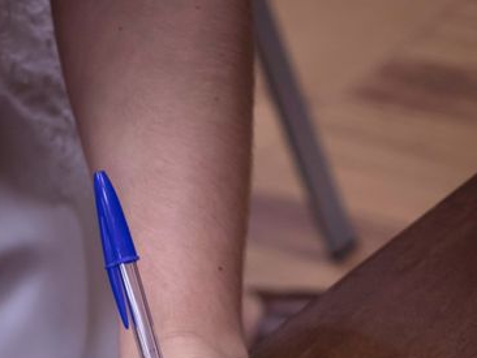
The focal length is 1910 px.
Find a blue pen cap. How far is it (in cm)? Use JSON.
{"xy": [114, 238], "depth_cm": 59.4}
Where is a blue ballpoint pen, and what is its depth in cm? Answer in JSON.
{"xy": [144, 332], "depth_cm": 60.5}
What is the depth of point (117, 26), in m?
0.754
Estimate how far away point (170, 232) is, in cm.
70.7
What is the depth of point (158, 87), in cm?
73.9
